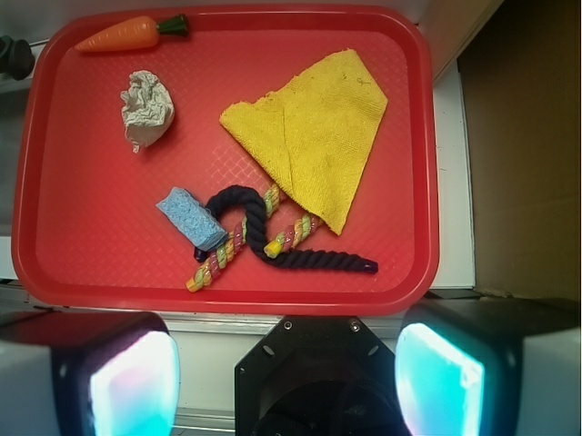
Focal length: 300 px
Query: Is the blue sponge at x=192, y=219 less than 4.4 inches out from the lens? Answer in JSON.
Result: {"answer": false}
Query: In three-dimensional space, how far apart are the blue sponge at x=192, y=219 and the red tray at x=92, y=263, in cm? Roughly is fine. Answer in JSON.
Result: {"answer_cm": 13}
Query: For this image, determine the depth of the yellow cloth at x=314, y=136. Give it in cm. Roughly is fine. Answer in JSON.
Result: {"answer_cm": 28}
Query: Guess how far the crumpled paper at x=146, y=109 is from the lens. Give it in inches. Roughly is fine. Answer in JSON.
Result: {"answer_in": 10}
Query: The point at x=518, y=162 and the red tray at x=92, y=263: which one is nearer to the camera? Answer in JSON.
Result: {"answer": "point at x=518, y=162"}
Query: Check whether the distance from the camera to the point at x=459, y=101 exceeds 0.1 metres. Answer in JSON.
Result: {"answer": true}
